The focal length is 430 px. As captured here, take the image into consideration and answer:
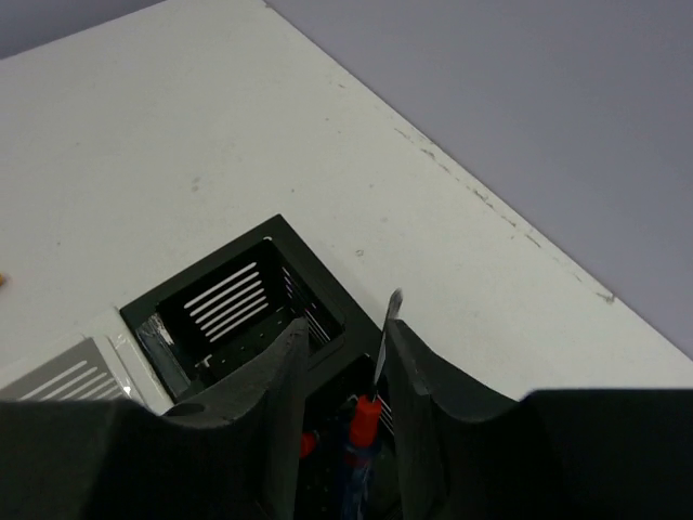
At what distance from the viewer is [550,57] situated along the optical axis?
325 millimetres

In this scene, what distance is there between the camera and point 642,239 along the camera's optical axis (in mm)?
348

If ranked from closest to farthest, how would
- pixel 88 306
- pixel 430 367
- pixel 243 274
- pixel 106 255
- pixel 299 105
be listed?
pixel 430 367
pixel 243 274
pixel 88 306
pixel 106 255
pixel 299 105

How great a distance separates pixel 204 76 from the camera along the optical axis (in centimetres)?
51.4

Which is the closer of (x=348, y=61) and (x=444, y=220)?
(x=444, y=220)

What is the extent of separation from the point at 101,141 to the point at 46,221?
0.107 meters

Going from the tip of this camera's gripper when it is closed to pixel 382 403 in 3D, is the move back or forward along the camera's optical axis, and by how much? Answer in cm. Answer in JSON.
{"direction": "forward", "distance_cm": 8.8}

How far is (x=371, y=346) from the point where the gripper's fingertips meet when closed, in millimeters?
93

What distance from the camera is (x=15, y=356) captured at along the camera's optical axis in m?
0.336

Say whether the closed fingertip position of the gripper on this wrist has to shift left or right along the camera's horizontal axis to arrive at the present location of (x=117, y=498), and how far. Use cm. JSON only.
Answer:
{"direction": "left", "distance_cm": 1.7}

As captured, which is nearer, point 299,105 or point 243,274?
point 243,274

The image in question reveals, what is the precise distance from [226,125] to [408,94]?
206mm

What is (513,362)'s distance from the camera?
0.381m

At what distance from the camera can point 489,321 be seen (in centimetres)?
39.9

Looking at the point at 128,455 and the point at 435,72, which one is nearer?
the point at 128,455

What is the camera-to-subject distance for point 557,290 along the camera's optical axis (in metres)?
0.422

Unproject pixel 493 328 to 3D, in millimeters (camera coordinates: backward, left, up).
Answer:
(-395, -131, -61)

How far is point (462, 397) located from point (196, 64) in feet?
1.839

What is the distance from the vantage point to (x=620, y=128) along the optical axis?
31.3 centimetres

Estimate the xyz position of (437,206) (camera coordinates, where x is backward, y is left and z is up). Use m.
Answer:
(-0.456, -0.092, 0.061)

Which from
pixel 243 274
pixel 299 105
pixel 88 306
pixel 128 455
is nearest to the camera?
pixel 128 455

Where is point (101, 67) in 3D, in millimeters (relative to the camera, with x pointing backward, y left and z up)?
(-502, 299, 233)

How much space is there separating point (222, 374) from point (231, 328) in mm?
39

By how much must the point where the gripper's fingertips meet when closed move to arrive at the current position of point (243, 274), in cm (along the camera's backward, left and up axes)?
(-12.7, 6.8, 1.6)

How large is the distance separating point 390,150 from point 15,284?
1.268ft

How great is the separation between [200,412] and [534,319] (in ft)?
1.279

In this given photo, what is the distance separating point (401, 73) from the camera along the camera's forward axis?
45.4 cm
